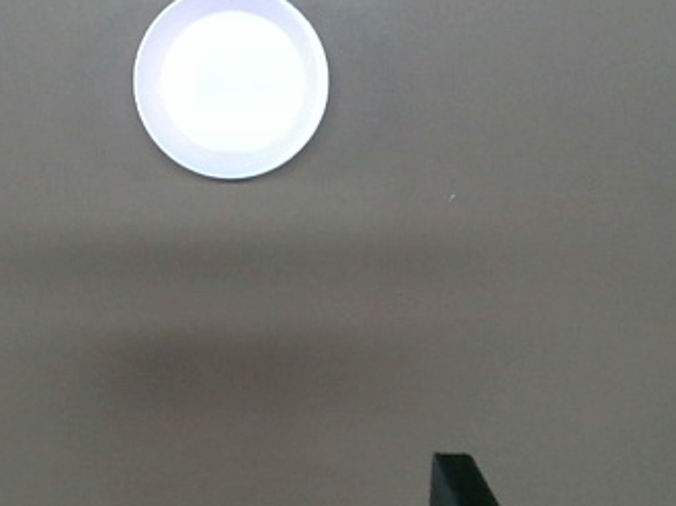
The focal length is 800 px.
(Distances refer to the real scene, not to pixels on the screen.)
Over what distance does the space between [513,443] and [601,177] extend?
7.71 inches

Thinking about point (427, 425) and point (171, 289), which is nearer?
point (171, 289)

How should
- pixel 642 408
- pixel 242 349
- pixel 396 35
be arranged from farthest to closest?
pixel 642 408 > pixel 242 349 > pixel 396 35

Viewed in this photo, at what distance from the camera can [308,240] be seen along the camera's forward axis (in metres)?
0.543

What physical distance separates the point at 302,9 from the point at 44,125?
18.8 cm

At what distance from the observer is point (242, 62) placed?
509 mm

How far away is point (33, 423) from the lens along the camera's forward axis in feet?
1.799

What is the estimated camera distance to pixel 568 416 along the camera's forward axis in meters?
0.591

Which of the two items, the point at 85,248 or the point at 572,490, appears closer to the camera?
the point at 85,248

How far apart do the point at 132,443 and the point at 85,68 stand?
0.262 metres

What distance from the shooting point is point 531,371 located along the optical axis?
58.0cm

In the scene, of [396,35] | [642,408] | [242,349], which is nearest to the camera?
[396,35]

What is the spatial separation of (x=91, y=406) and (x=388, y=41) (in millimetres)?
322

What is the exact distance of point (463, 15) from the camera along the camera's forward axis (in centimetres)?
52.2

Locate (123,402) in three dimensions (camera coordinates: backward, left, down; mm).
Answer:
(-552, 149, 104)

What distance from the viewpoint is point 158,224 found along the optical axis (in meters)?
0.529

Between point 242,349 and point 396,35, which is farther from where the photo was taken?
point 242,349

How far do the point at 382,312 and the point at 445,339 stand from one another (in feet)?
0.158

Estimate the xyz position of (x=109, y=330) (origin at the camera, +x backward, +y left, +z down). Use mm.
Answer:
(-540, 157, 53)

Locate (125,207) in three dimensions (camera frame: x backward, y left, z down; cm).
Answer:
(-52.3, 14.3, -3.0)

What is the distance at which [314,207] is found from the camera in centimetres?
53.8

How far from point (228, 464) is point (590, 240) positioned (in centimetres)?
29.5

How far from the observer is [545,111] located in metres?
0.542
